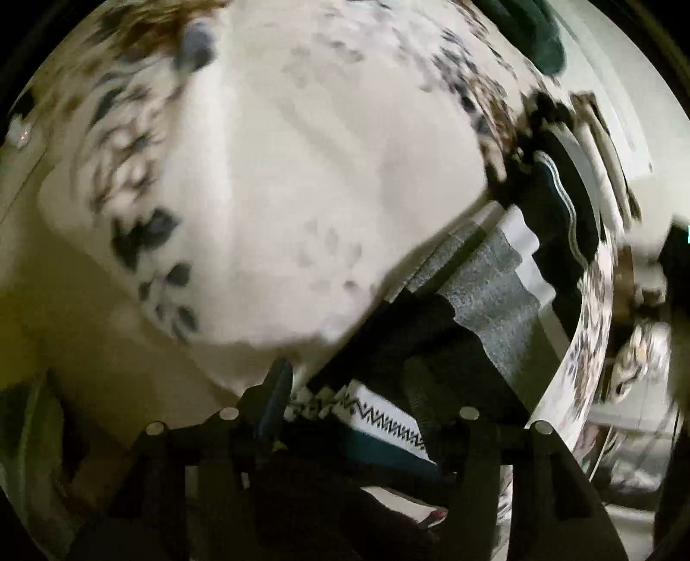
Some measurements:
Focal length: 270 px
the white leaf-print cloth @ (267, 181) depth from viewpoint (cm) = 13
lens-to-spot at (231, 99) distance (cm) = 11
